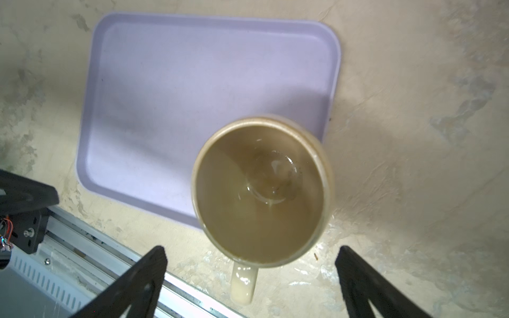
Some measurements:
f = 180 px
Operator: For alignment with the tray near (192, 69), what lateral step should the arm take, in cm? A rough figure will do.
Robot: Roughly 7 centimeters to the left.
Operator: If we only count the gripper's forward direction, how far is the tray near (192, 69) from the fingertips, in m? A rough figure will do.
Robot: Roughly 0.17 meters.
